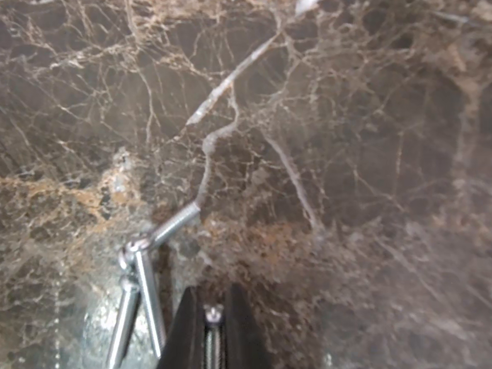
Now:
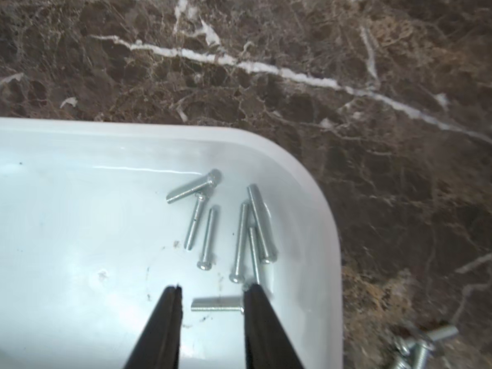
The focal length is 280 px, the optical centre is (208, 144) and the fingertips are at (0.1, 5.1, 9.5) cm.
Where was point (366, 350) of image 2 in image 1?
[97, 285]
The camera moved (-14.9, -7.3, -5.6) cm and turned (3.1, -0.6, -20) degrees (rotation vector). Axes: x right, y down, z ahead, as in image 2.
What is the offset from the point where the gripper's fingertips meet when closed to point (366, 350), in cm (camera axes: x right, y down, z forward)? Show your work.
Match in image 1: (97, 285)
Lens distortion: small
Corrected for the turn = (97, 285) rotated by (-3.1, 0.6, 20) degrees = (53, 256)
Shift in x = 53 − 366 = -313 px
Pixels from centre = 53 − 208 = -155 px
Depth = (focal length × move right − pixels from centre × move ahead) / shift = (280 × (-14.9) − (-155) × (-5.6)) / (-313) = (-4172 − 868) / (-313) = -5040 / (-313) = 16.1 cm
Right of the camera ≈ 9.1 cm
Down from the camera ≈ 11.1 cm
Offset = (right, down, depth) − fingertips = (9.1, 11.1, 16.1) − (0.1, 5.1, 9.5) = (9.0, 6.0, 6.6) cm
Between the fingers? no
